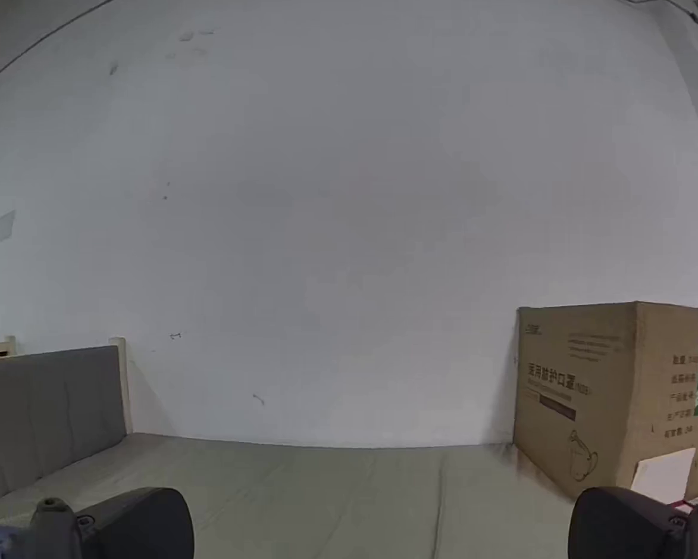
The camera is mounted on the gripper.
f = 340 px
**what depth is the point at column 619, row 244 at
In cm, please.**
107.3cm

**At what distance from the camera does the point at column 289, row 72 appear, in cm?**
127.0cm

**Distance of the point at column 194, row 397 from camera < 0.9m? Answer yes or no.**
No

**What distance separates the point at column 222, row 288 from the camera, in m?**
1.176m

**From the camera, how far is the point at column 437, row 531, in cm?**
53.8cm

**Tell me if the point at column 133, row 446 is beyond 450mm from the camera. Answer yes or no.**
Yes

